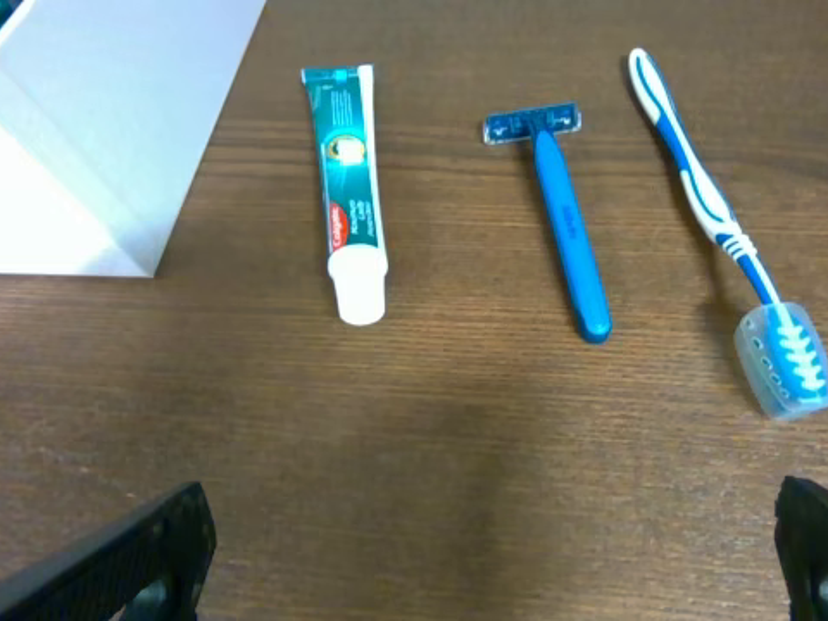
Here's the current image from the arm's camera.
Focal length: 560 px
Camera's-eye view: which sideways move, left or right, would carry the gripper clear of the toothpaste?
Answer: right
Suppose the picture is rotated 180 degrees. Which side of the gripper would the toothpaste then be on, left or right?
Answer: right
